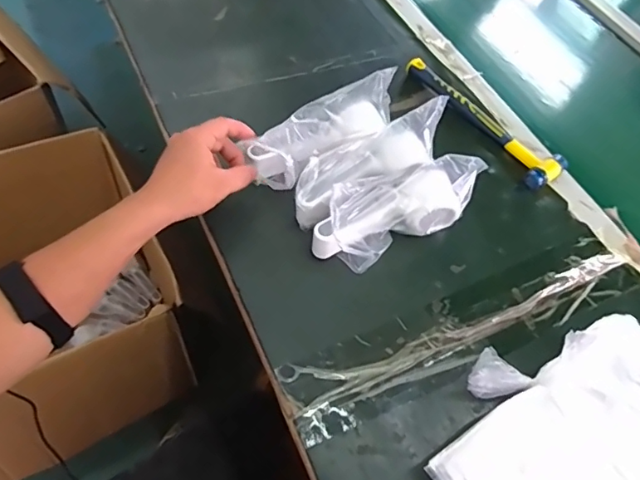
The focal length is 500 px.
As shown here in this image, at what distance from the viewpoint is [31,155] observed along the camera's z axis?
96.4 centimetres

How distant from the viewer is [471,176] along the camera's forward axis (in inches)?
21.25

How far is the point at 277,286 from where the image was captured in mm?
547

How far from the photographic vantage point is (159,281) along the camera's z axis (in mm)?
1215

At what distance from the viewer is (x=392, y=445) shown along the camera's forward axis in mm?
438

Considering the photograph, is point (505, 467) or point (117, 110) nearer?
point (505, 467)

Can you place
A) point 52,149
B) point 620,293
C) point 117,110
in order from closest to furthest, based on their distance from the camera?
point 620,293
point 52,149
point 117,110

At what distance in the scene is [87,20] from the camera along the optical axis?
6.502ft

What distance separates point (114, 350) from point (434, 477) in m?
0.56

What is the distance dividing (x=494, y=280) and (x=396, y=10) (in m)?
0.47

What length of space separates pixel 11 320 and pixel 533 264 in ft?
1.67

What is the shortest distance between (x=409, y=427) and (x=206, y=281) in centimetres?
76.0

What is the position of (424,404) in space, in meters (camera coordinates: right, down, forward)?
(0.095, 0.148, 0.460)

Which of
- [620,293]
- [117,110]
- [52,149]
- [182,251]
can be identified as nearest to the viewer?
[620,293]

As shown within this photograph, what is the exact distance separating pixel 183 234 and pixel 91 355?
422 millimetres

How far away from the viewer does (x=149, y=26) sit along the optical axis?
688 millimetres

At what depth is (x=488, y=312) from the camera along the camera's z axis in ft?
1.72

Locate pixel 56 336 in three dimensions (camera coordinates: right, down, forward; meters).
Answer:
(-0.232, 0.085, 0.435)

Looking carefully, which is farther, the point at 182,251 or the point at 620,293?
the point at 182,251

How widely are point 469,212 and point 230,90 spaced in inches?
13.56

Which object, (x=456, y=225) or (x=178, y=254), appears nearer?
(x=456, y=225)

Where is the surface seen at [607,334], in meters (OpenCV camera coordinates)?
(0.252, 0.083, 0.453)

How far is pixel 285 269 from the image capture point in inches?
21.68
